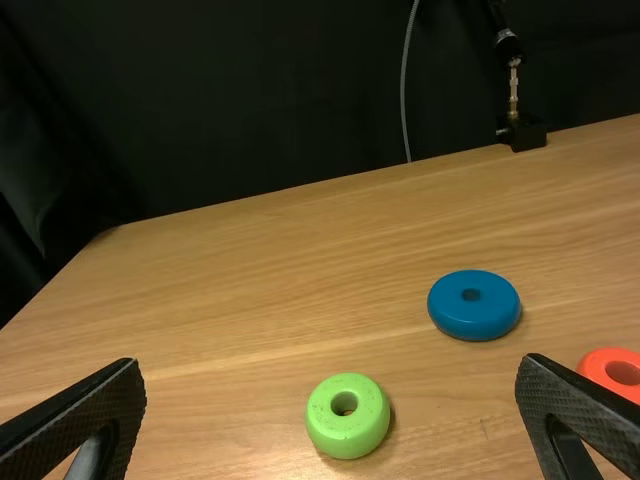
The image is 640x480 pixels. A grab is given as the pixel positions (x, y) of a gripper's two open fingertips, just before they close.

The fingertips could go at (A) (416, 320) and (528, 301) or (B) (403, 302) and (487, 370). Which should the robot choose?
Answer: A

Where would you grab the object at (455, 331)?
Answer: [[414, 309], [535, 311]]

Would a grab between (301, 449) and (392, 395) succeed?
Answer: Yes

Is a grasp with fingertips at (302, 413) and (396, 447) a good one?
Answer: Yes

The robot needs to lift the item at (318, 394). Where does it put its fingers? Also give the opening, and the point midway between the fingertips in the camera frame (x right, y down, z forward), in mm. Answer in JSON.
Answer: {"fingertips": [[292, 440], [406, 403]], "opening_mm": 74, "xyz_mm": [16, 114, 241]}

